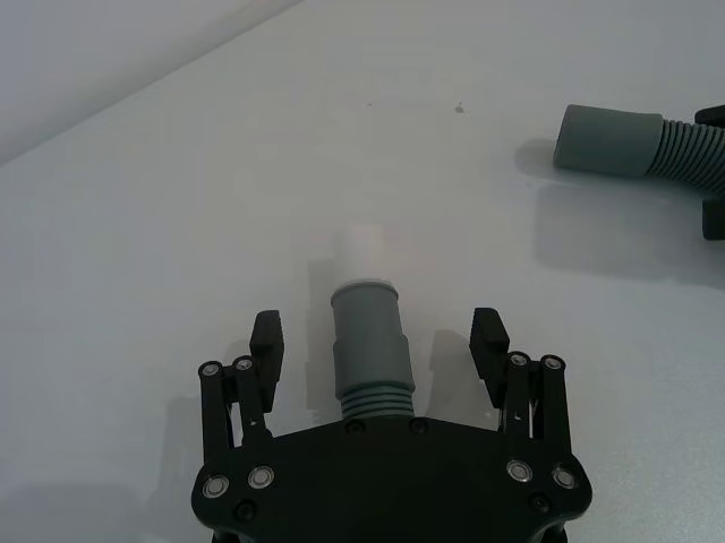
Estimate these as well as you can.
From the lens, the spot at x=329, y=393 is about 0.160 m away.
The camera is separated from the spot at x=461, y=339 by 0.163 m.
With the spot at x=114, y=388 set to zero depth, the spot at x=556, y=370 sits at -0.026 m.
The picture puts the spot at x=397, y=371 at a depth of 0.146 m.
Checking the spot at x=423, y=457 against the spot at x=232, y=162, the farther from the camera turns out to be the spot at x=232, y=162.
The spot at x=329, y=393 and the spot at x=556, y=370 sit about 0.077 m from each other.
